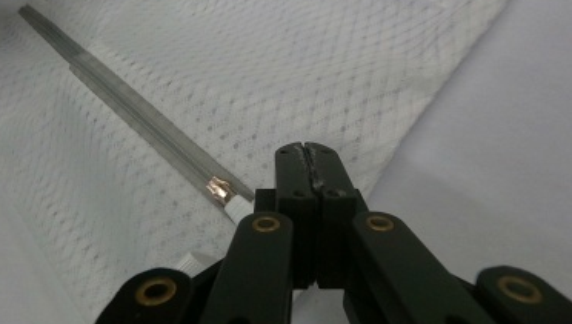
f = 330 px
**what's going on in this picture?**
a white mesh fabric item with a grey zipper is lying on a plain pale surface, with a dark robot gripper in front of it.

**Find the depth of the point at [288, 33]. Measure in centimetres. Leave out the unit.**
17.1

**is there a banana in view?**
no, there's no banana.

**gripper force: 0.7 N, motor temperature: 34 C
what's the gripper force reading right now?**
0.7 N

**What's the camera's distance to the slider at [217, 189], in centimetres? Leave out the unit.**
14.3

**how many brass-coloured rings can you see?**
there are four brass-coloured rings.

